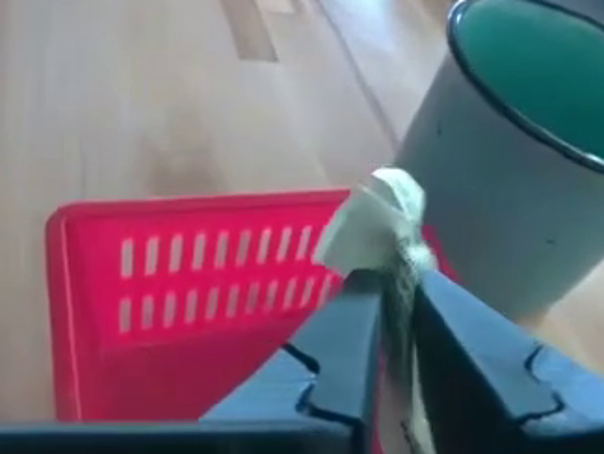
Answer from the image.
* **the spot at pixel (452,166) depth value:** 22 cm
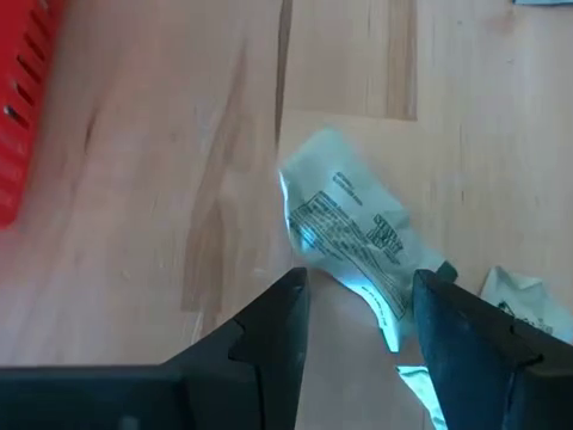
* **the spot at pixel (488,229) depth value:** 11 cm
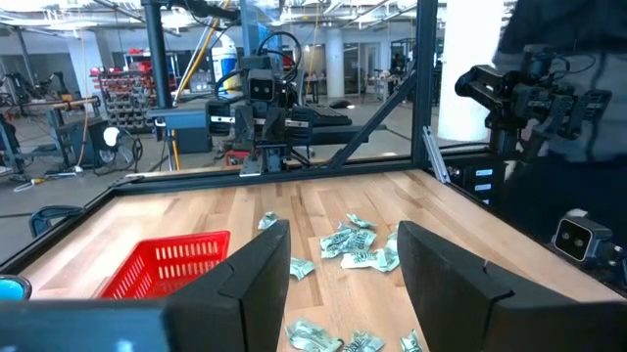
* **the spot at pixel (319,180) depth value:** 54 cm
